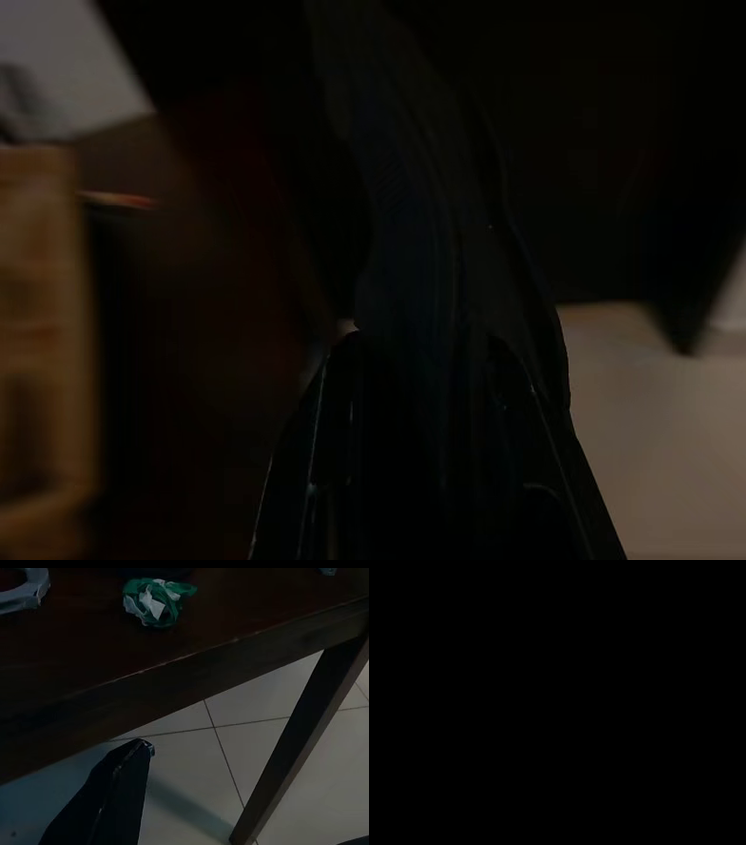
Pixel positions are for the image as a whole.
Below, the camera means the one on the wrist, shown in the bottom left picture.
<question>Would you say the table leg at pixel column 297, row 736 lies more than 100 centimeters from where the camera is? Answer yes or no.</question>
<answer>No</answer>
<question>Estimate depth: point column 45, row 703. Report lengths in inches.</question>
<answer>Estimated at 8.2 inches.</answer>
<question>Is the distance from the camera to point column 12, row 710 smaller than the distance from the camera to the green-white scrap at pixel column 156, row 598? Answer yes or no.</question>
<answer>Yes</answer>
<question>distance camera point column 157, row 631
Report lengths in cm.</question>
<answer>Around 25.7 centimeters.</answer>
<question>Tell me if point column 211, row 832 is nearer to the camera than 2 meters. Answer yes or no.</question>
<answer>Yes</answer>
